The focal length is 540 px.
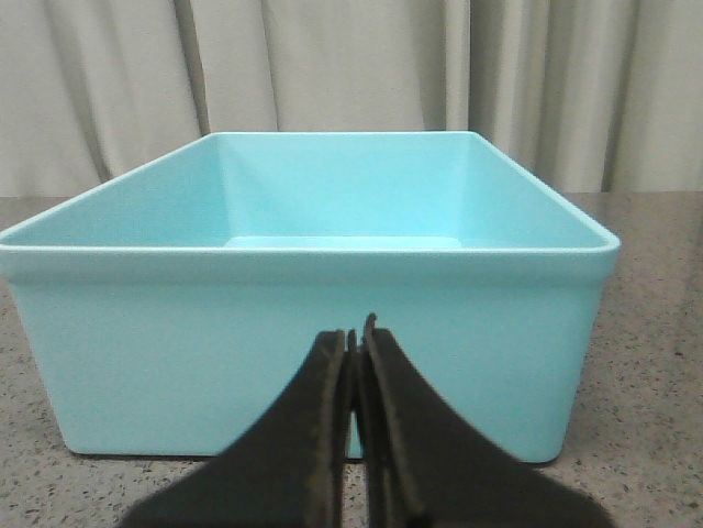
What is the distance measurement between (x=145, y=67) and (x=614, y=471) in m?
0.597

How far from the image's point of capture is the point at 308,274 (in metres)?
0.196

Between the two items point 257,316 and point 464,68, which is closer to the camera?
point 257,316

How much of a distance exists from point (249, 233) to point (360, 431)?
0.420 metres

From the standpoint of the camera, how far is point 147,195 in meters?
0.347

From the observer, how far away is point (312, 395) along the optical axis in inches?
3.45

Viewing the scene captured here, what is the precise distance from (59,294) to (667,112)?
2.292 feet

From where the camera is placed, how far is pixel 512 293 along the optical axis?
7.67 inches

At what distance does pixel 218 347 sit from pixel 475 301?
100mm

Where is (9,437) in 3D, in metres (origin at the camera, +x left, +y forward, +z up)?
(0.160, 0.253, -0.092)

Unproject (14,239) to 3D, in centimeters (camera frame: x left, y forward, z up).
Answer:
(13.8, 22.3, 0.0)

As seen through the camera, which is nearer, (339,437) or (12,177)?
(339,437)

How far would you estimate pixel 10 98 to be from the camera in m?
0.639

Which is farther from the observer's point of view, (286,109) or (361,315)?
(286,109)

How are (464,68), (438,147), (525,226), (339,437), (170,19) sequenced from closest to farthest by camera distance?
(339,437) → (525,226) → (438,147) → (170,19) → (464,68)

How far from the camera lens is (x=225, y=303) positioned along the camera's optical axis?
0.666ft

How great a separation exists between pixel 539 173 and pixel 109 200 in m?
0.580

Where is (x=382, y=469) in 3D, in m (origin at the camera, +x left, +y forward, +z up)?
(-0.005, 0.087, -0.037)

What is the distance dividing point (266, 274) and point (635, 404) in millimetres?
199

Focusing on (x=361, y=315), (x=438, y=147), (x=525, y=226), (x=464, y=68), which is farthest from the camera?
(x=464, y=68)

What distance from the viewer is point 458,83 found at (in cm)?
65.3

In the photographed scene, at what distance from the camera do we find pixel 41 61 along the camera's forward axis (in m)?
0.621

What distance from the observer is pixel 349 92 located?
0.652m
